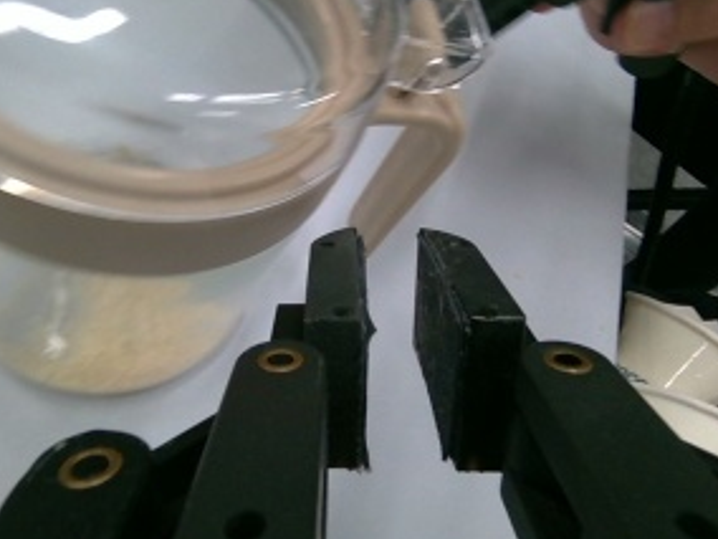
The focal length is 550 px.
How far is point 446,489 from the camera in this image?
0.17m

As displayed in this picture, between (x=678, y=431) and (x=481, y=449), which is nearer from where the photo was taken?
(x=481, y=449)

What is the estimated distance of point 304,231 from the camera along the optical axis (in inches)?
7.52

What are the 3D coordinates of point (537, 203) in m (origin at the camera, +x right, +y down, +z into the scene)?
(0.079, -0.029, 0.249)

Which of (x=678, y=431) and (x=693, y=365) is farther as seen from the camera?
(x=693, y=365)

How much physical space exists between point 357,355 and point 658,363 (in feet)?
0.76

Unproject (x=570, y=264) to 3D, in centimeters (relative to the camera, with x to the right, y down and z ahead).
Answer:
(9.1, -0.2, 24.1)

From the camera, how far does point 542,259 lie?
23.5cm

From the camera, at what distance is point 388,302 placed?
7.54 inches

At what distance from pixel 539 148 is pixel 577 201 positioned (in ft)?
0.10

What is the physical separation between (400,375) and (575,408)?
0.12m

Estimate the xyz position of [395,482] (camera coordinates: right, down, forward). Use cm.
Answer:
(1.1, 6.4, 16.5)

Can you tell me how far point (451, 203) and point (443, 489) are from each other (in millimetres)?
110

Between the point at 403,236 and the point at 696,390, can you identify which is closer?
the point at 403,236

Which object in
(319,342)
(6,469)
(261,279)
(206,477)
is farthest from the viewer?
(261,279)

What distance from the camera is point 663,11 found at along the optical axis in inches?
6.38

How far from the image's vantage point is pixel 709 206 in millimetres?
414

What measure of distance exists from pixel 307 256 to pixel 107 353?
0.233 feet

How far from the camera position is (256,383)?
6.9 centimetres

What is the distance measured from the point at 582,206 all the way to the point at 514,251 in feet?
0.19

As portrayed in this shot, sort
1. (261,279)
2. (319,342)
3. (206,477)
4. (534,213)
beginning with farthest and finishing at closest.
(534,213) > (261,279) > (319,342) > (206,477)

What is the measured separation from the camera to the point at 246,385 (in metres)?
0.07

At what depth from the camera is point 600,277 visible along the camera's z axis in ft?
0.81
